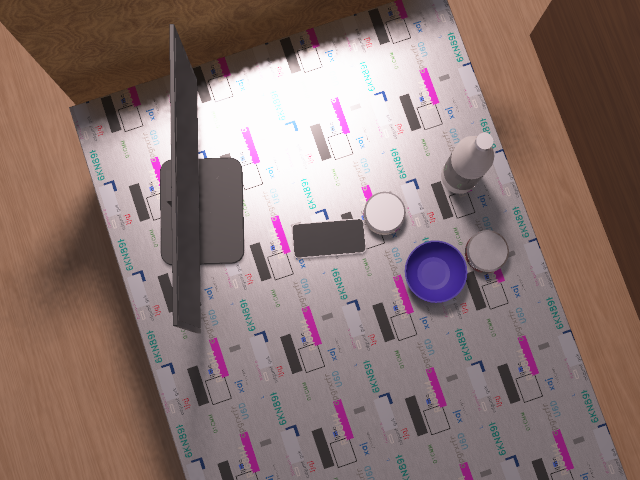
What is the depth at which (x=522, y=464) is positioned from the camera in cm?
189.5

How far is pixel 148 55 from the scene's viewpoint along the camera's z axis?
6.628 feet

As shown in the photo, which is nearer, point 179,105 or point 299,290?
point 179,105

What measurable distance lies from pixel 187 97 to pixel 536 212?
122.5cm

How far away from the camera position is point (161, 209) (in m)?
1.952

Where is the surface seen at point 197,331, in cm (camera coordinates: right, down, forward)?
(-22.9, 17.1, 178.6)

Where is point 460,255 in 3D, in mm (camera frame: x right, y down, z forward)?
(281, 31, 1908)

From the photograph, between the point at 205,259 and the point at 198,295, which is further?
the point at 205,259

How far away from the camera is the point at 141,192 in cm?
196.7

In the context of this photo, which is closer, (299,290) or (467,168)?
(467,168)

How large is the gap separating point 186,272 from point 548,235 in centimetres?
128.6

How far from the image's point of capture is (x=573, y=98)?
8.246ft

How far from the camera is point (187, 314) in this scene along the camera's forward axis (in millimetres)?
1650

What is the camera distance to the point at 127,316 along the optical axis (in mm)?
2578

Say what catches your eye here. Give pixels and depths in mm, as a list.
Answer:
- bowl [436,271]: 1942 mm
- can [384,213]: 1927 mm

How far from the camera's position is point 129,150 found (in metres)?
1.978

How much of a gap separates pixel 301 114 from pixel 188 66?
0.999 feet

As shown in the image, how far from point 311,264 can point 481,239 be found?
0.347m
